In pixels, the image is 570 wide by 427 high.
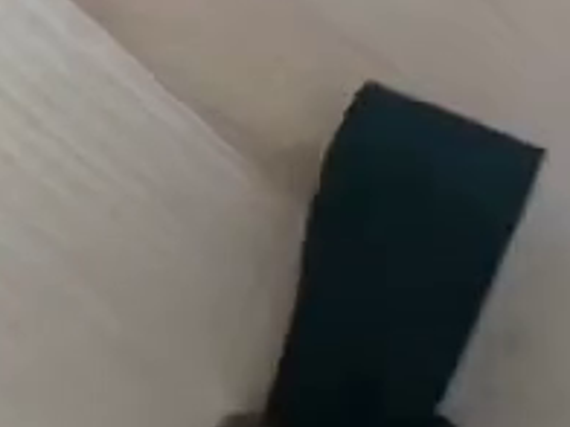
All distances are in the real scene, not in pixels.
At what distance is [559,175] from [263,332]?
0.120 ft

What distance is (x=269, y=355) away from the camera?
10.7cm

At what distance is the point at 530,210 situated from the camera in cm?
10.5

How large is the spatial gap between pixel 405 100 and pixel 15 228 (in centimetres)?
4.6

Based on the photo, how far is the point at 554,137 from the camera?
10.4cm

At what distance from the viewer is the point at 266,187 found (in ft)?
0.35

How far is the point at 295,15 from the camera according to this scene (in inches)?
4.09

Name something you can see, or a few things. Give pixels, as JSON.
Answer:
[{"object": "black band", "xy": [399, 300]}]

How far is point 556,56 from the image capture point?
10.3 cm

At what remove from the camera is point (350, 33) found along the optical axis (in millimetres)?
104

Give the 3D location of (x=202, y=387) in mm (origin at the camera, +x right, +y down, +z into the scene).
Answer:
(-10, 20, 108)

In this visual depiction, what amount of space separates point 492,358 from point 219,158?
38 mm

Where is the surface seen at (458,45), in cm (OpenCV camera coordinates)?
(1.8, -1.8, 10.4)

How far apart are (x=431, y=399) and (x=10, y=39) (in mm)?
60

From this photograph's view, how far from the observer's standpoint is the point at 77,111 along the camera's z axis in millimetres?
105
